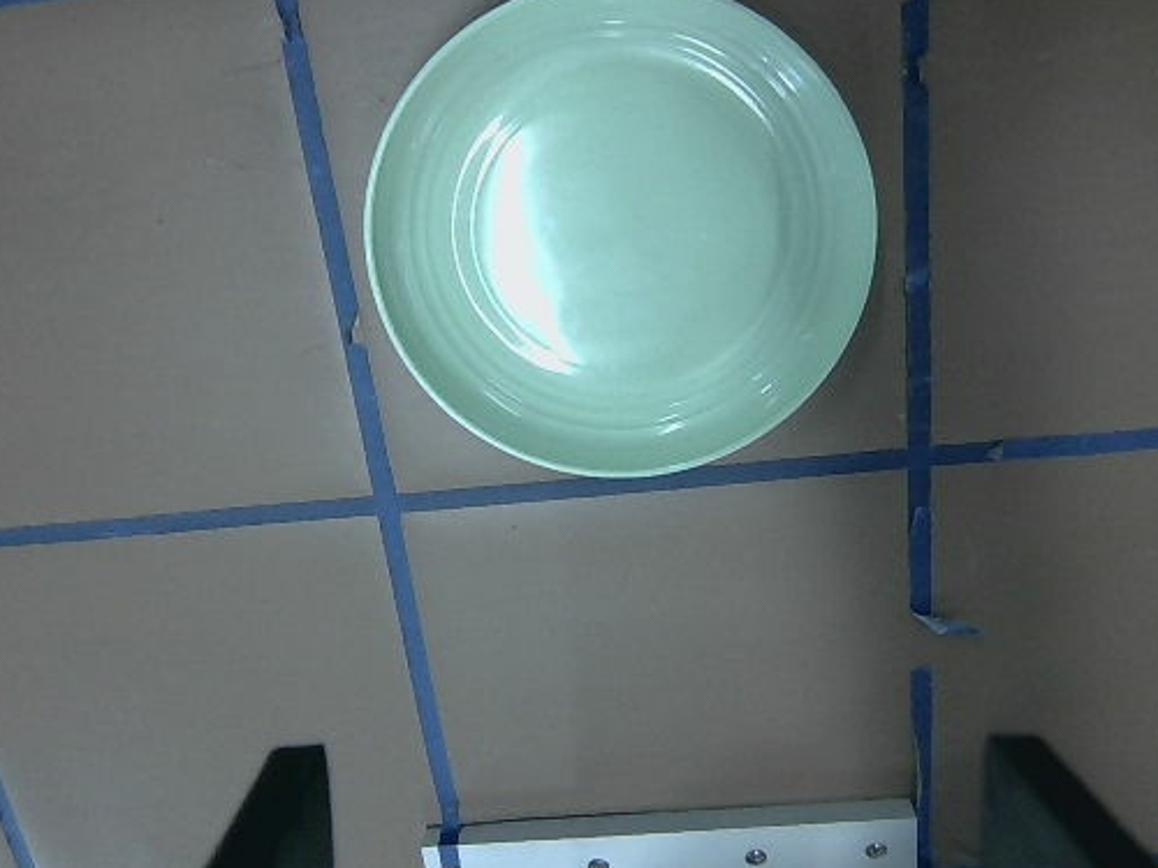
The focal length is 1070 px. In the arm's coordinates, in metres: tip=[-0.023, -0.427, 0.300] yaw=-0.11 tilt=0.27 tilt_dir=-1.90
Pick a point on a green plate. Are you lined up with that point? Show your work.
Green plate: at (624, 223)
Spot straight below the gripper: (637, 257)
Error right in the picture ≈ -0.006 m
Error up in the picture ≈ 0.014 m
Picture right, in the arm's axes = (cos(yaw), sin(yaw)) = (cos(-0.11), sin(-0.11)) = (0.994, -0.110)
Picture up, in the arm's axes = (-sin(yaw), cos(yaw)) = (0.110, 0.994)
Move = error right × picture right + error up × picture up = -0.006 × (0.994, -0.110) + 0.014 × (0.110, 0.994) = (-0.004, 0.015) m
New position = tip + move = (-0.023, -0.427) + (-0.004, 0.015) = (-0.027, -0.412) m
Distance to move = √((-0.004)² + 0.015²) = 0.016 m
Lined up (within 0.02 m)? 0.016 < 0.02, so yes
